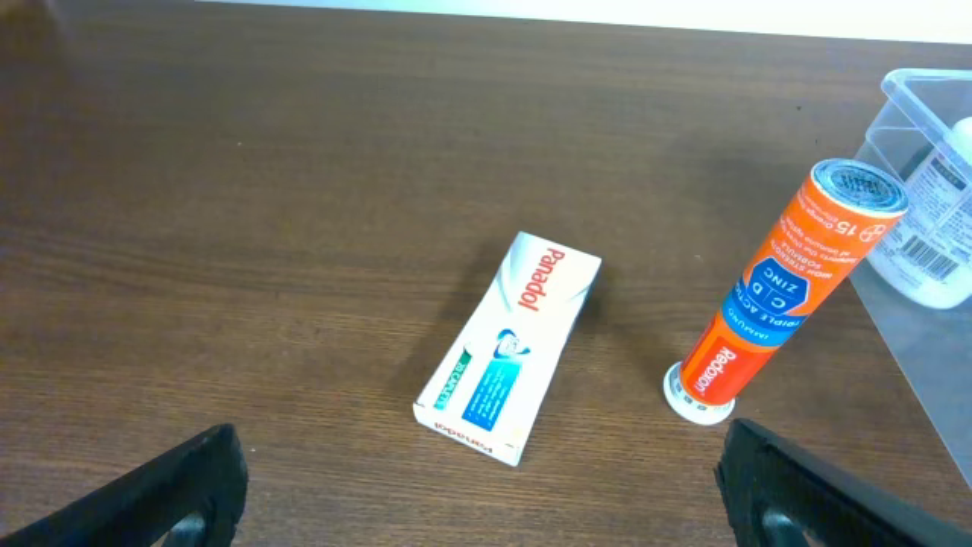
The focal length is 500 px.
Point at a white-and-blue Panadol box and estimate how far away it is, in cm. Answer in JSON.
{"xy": [477, 403], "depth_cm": 21.4}
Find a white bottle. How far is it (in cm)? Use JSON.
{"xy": [919, 257], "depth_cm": 25.7}
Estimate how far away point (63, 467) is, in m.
0.22
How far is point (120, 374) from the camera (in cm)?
24.9
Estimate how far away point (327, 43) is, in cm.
50.6
